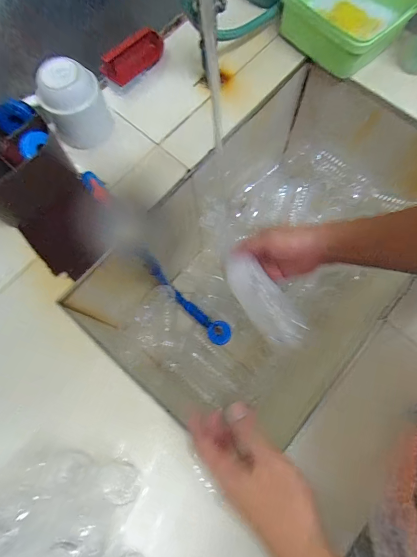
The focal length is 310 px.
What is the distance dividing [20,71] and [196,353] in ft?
2.06

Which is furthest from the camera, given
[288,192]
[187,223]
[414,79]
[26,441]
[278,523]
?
[187,223]

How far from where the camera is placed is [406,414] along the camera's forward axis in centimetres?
43.5

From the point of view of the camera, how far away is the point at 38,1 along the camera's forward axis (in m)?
0.44

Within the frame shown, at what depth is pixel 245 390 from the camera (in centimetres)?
74.5

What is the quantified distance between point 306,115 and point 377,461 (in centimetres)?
70.5

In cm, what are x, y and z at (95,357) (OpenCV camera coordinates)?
(-17.1, 12.0, 47.1)

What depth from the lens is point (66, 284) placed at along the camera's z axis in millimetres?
488

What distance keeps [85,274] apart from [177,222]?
1.586 ft

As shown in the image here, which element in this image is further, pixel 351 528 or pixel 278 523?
pixel 351 528

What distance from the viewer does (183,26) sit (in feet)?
2.03

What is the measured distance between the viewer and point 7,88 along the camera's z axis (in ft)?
1.54

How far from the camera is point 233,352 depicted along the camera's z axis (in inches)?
31.63

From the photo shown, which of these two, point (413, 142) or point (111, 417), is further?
point (413, 142)

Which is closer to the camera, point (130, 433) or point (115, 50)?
point (130, 433)

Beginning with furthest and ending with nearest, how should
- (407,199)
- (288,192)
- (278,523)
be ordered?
(288,192) → (407,199) → (278,523)

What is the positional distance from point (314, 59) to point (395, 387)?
61.0 centimetres

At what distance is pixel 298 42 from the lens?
1.992 feet

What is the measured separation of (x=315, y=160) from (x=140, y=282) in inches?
20.74

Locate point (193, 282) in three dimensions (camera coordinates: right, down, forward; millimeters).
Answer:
(-43, 10, 868)

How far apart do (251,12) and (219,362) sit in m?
0.81

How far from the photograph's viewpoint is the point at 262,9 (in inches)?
26.62

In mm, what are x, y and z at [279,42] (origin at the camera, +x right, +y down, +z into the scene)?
(142, -473, 624)
